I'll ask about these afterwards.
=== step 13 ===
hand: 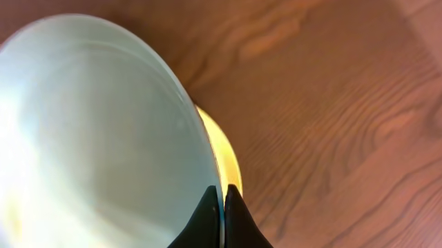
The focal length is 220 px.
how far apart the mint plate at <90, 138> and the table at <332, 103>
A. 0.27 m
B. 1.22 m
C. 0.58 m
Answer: A
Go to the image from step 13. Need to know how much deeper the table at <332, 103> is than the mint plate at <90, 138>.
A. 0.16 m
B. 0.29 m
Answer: A
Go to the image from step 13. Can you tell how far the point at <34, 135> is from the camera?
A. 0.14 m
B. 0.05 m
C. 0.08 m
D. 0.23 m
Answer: A
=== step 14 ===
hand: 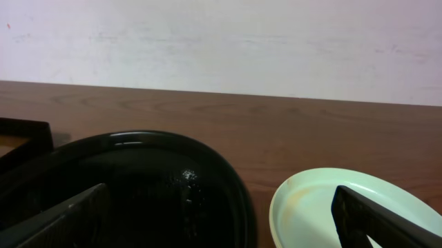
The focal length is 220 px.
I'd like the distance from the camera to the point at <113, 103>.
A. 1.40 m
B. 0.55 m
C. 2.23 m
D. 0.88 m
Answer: B
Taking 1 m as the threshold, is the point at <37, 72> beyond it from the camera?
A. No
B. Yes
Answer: A
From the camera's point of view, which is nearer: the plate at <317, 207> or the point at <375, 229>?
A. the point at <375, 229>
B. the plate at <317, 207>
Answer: A
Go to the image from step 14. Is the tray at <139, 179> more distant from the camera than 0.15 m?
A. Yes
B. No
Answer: A
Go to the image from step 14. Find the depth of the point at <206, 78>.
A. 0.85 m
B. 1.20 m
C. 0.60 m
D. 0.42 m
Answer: C
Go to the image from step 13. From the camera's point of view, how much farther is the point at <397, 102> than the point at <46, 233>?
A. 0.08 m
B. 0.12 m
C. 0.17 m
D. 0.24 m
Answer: C
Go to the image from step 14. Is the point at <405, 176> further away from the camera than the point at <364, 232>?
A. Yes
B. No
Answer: A
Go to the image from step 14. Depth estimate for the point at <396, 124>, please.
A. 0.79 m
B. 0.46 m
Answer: B
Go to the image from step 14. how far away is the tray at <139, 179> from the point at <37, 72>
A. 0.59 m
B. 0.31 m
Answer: A
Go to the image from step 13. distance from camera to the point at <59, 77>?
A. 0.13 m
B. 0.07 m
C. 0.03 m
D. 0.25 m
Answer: A
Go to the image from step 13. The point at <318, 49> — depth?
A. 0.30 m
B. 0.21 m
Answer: A
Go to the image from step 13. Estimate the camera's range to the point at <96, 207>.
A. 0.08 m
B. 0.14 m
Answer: B
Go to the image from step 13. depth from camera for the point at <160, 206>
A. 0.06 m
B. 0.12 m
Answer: B
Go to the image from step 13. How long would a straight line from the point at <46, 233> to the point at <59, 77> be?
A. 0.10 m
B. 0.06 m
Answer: A
